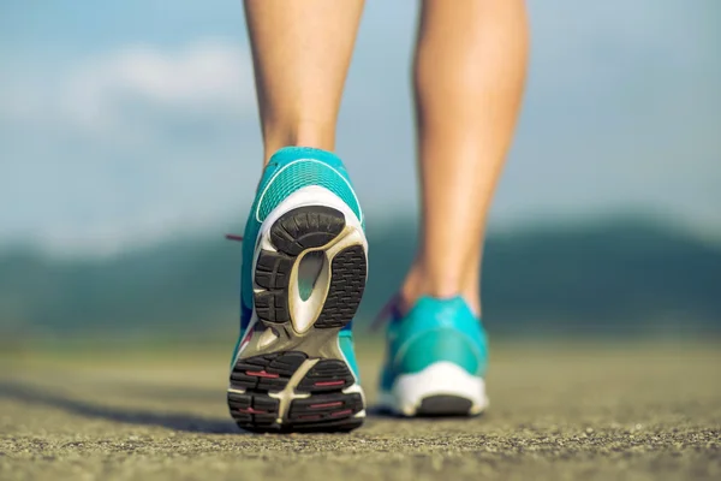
the teal running shoe near (299,298) aperture needed (m) ... 0.086
distance from the teal running shoe near (299,298) to the rubber outsole near (297,369) (m) ... 0.058
distance camera to the teal running shoe near (299,298) (m) ... 0.970
